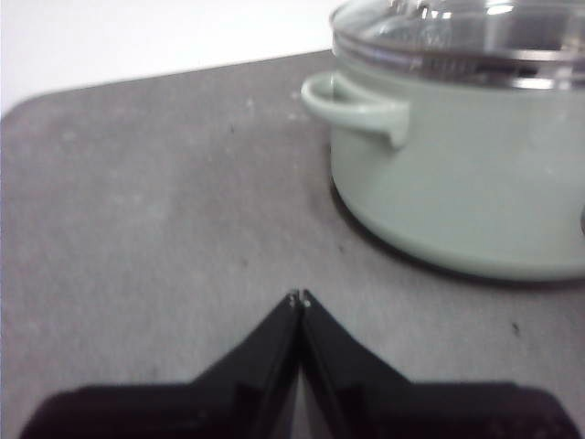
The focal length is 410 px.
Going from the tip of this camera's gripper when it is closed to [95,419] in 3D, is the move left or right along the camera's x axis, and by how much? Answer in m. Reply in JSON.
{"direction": "left", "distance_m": 0.026}

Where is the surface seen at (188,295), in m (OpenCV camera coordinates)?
(-0.075, 0.052, 0.283)

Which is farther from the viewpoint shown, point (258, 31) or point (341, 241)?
point (258, 31)

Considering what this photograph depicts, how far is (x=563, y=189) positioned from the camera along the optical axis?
20.1 centimetres

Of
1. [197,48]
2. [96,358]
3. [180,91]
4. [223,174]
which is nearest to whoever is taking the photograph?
[96,358]

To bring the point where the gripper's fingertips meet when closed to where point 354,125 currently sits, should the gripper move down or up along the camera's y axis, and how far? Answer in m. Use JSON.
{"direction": "up", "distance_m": 0.079}

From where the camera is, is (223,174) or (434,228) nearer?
(434,228)

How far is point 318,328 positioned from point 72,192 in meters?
0.385

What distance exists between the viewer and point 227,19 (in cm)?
69.2

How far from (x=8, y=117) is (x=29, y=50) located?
0.394 ft

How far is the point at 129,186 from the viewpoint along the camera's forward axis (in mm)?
410

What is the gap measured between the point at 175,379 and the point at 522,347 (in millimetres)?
193

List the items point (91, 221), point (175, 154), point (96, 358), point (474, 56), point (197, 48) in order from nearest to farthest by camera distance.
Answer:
1. point (474, 56)
2. point (96, 358)
3. point (91, 221)
4. point (175, 154)
5. point (197, 48)

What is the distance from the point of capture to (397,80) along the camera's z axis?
0.700 ft

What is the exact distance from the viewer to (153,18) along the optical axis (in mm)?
665

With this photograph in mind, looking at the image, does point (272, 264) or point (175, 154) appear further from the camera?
point (175, 154)

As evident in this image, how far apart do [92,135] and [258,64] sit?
0.979ft

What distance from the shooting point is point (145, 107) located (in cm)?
58.6

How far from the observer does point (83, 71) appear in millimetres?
686

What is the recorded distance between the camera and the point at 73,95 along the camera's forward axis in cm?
66.3

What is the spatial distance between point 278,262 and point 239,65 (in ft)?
1.659

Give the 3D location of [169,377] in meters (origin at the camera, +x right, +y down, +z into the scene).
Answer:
(-0.073, 0.088, 0.234)

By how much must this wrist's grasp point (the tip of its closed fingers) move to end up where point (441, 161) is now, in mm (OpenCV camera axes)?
(73, -60, 95)

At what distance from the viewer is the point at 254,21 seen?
70.4cm

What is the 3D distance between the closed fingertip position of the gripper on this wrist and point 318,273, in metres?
0.168

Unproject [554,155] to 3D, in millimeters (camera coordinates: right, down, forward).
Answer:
(118, -30, 193)

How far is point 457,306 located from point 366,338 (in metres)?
0.061
